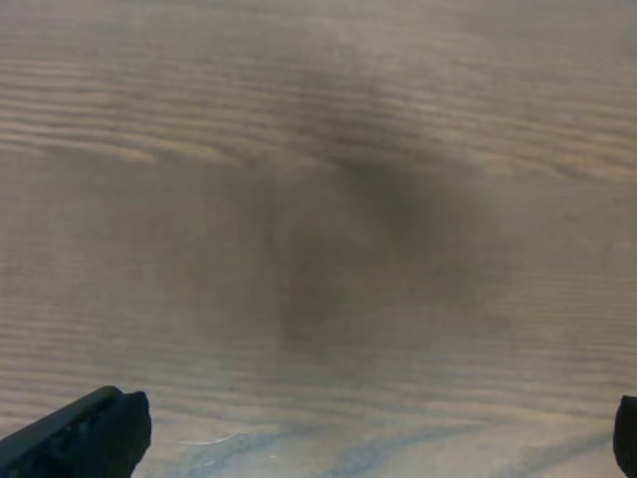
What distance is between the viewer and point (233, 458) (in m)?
0.32

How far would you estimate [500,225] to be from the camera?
1.218 feet

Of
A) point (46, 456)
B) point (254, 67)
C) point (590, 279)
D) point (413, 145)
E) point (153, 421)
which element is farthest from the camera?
point (254, 67)

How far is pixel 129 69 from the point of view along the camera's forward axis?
0.42 metres

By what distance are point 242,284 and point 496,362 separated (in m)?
0.18

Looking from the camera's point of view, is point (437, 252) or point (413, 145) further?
point (413, 145)

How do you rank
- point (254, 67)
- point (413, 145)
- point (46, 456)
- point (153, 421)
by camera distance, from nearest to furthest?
point (46, 456), point (153, 421), point (413, 145), point (254, 67)

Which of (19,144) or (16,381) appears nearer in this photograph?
(16,381)

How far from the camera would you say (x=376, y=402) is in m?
0.33

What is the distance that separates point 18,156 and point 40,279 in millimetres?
96

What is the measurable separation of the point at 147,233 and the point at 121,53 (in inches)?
6.14

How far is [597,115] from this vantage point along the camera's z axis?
0.40 m

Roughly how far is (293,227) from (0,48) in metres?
0.27

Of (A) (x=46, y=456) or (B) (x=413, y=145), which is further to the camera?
(B) (x=413, y=145)

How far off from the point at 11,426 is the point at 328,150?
269 millimetres

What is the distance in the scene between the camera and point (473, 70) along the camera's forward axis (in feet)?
1.38

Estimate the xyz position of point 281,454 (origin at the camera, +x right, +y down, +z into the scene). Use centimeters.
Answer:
(-2.2, 13.3, 32.4)

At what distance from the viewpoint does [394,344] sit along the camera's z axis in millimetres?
344

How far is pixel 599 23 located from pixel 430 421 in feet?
1.24

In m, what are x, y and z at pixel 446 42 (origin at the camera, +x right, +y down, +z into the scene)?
(0.110, -0.168, 0.430)

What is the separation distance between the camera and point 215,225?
37.6 centimetres

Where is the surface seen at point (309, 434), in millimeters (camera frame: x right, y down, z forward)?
(-5, 122, 327)

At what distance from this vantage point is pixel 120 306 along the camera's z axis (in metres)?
0.36
